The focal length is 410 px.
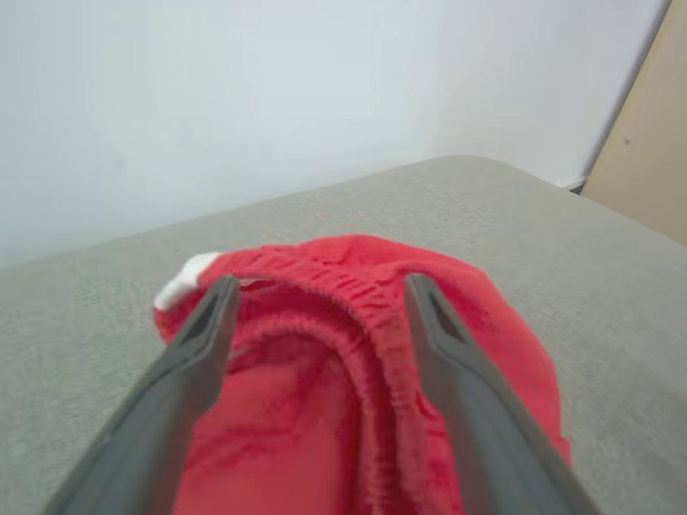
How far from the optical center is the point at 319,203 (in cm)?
42.2

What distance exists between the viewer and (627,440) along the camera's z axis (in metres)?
0.236

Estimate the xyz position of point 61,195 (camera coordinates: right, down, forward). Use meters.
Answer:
(-0.293, -0.065, 0.406)

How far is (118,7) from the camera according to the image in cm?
36.6

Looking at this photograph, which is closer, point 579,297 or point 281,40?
point 579,297

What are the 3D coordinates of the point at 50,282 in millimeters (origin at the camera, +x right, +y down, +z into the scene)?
(-197, 17, 261)

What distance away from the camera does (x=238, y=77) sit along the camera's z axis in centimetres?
46.9

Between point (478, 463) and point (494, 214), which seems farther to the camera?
point (494, 214)

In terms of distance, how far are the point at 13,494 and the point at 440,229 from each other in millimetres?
365

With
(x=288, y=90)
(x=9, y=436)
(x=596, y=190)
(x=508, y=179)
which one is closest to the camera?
(x=9, y=436)

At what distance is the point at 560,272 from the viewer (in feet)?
1.229

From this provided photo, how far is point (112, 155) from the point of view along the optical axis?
1.379 ft

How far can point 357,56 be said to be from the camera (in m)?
0.559

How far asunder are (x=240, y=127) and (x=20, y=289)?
12.57 inches

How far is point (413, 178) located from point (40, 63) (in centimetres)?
40.4

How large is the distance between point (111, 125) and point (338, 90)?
292 millimetres

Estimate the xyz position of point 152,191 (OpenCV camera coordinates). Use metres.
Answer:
(-0.222, -0.077, 0.467)

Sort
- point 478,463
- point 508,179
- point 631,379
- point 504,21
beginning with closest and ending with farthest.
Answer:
point 478,463 < point 631,379 < point 508,179 < point 504,21

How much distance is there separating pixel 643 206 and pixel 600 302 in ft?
3.189

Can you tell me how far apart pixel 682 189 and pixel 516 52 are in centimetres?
63.4

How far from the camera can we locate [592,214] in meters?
0.505

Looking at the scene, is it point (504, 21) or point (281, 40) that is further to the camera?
point (504, 21)

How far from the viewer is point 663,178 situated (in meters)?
1.064
